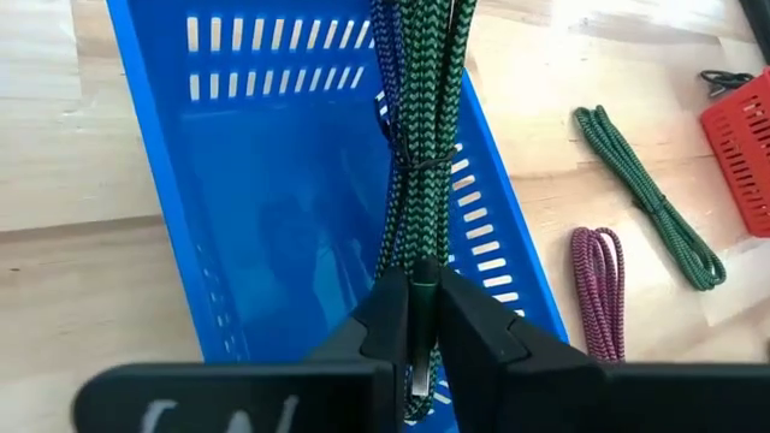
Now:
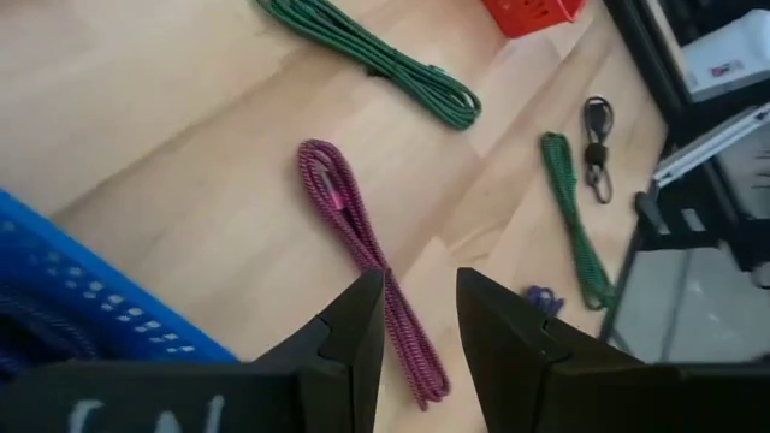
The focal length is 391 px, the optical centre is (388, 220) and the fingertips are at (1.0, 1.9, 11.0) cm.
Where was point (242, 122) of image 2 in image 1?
[542, 191]
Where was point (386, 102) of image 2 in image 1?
[640, 231]
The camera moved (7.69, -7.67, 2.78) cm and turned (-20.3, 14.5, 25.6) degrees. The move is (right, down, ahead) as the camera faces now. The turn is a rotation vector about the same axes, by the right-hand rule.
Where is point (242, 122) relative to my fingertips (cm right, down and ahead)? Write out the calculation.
Match in image 1: (542, 191)
Lens distortion: small
With the camera's turn undone = (542, 191) rotated by (20.3, -14.5, -25.6) degrees = (389, 4)
Disparity in x = 389 − 242 = 147 px
Pixels from centre = 389 − 388 = 1 px
Depth = (focal length × move right − pixels from centre × move ahead) ÷ disparity = (391 × 7.69 − 1 × 2.78) ÷ 147 = (3006.79 − 2.78) ÷ 147 = 3004.01 ÷ 147 = 20.4 cm
Right of the camera = (x − centre x) × depth ÷ focal length = (242 − 388) × 20.4 ÷ 391 = -7.6 cm
Down from the camera = (y − centre y) × depth ÷ focal length = (122 − 220) × 20.4 ÷ 391 = -5.1 cm
From the fingertips = (right, down, depth) − fingertips = (-7.6, -5.1, 20.4) − (1.0, 1.9, 11.0) = (-8.6, -7.0, 9.4) cm
Between the fingers? no
